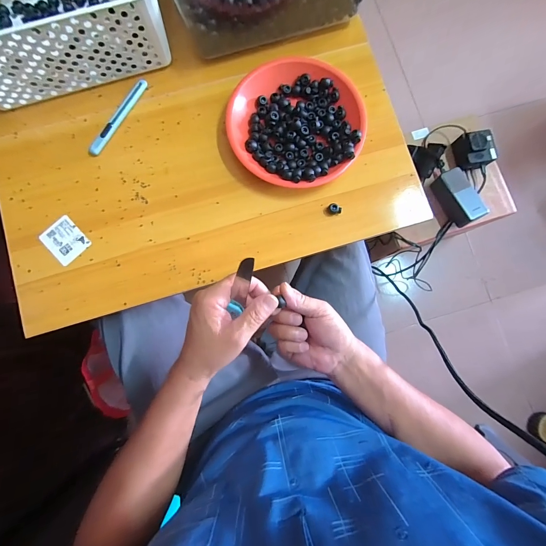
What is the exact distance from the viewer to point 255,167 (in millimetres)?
405

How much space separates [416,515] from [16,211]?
0.578 metres

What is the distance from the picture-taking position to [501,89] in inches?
43.67

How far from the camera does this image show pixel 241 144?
1.350 feet

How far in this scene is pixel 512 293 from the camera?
1.041 metres

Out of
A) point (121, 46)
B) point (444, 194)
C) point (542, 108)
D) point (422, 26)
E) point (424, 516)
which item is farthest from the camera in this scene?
point (422, 26)

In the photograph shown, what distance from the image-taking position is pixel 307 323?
13.81 inches

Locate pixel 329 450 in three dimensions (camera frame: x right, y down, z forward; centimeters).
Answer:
(5.8, 18.2, 29.6)

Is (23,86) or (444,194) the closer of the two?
(23,86)

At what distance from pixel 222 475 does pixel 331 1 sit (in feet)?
2.075

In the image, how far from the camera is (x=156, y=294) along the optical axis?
40.7 centimetres

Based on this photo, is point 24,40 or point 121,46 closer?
point 24,40

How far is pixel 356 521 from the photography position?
22.1cm

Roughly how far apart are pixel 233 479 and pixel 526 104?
4.676 ft

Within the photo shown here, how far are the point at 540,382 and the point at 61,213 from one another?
148.1 centimetres

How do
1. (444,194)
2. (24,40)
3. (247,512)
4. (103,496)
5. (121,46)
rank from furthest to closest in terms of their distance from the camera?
1. (444,194)
2. (121,46)
3. (24,40)
4. (103,496)
5. (247,512)

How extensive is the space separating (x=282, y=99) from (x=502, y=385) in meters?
1.037

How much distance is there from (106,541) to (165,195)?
1.336 feet

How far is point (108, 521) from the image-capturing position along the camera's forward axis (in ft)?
0.967

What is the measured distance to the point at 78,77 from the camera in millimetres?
413

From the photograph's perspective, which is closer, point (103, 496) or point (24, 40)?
point (103, 496)

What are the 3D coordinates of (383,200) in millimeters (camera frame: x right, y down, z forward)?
(164, -107, 427)

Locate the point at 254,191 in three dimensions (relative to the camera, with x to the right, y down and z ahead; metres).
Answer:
(-0.027, -0.120, 0.425)
